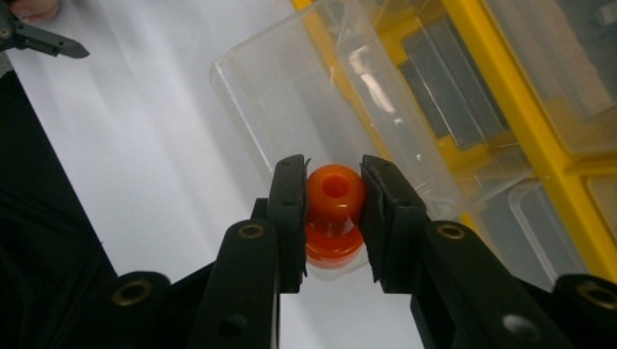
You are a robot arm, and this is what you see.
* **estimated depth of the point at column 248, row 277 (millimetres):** 59
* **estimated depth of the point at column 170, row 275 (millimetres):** 329
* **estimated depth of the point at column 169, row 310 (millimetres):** 60
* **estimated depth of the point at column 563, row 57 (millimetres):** 123
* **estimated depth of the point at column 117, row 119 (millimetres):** 334
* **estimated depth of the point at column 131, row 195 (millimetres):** 332
